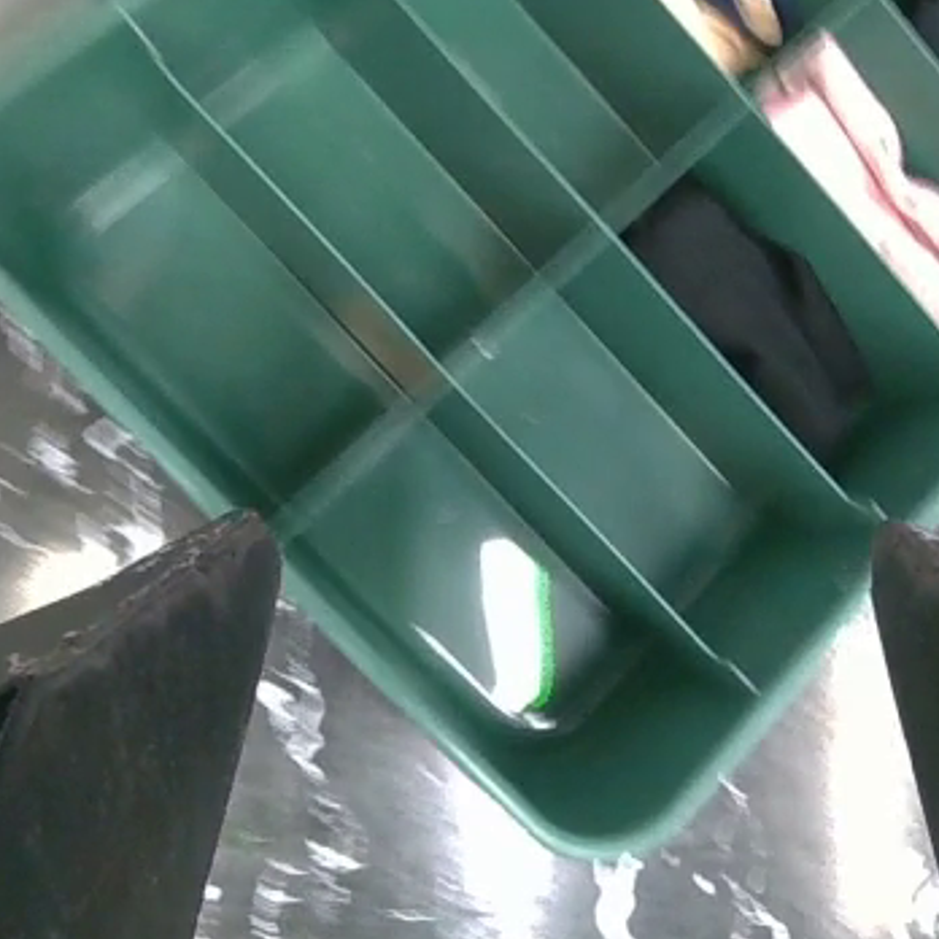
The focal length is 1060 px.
Operator: Teleop check — nudging the hand 80 millimeters forward, would it still be short of the black fabric @ (754, 298)?
Robot: Yes.
Operator: Is the black fabric @ (754, 298) further left than the gripper is?
Robot: No.
